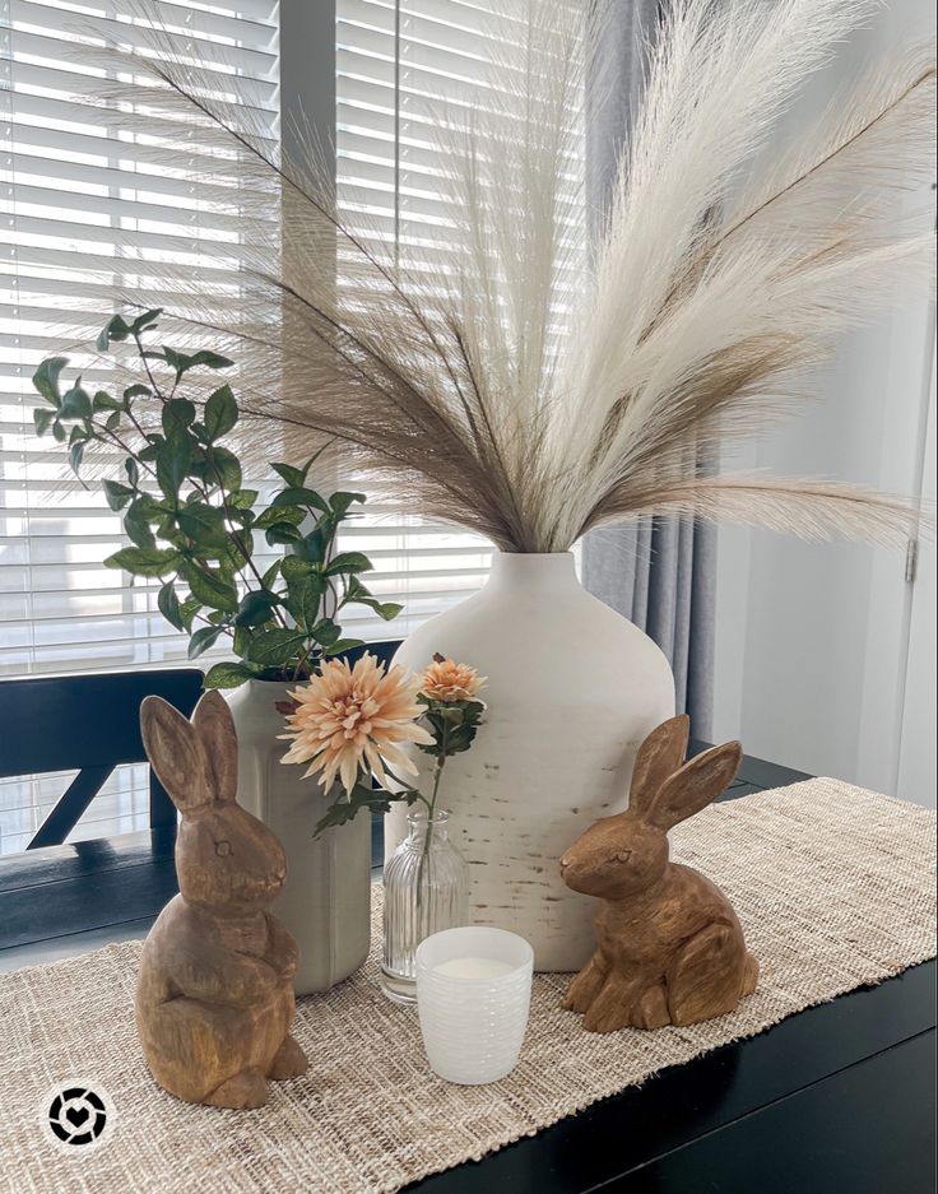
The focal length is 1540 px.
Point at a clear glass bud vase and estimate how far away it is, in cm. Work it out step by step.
Location: (419, 899)
Edges: (394, 1000), (442, 809)
Apparent span = √((442 − 394)² + (1000 − 809)²) = 197 px
Physical span ≈ 13.5 cm
Depth = focal length × physical span / apparent span = 1540 × 13.5 / 197 = 105.5 cm
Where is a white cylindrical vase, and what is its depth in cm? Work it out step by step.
Location: (538, 743)
Edges: (534, 965), (553, 556)
Apparent span = √((553 − 534)² + (965 − 556)²) = 409 px
Physical span ≈ 29.0 cm
Depth = focal length × physical span / apparent span = 1540 × 29.0 / 409 = 109.2 cm
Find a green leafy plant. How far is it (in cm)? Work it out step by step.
Location: (212, 514)
Edges: (66, 358), (326, 656)
Apparent span = √((326 − 66)² + (656 − 358)²) = 395 px
Physical span ≈ 25.9 cm
Depth = focal length × physical span / apparent span = 1540 × 25.9 / 395 = 101.0 cm
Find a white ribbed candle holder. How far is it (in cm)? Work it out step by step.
Location: (473, 1002)
Edges: (470, 1085), (477, 925)
Apparent span = √((477 − 470)² + (1085 − 925)²) = 160 px
Physical span ≈ 9.9 cm
Depth = focal length × physical span / apparent span = 1540 × 9.9 / 160 = 95.3 cm
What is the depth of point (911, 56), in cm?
104.2
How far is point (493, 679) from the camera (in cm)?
108.6
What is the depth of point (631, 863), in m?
1.010
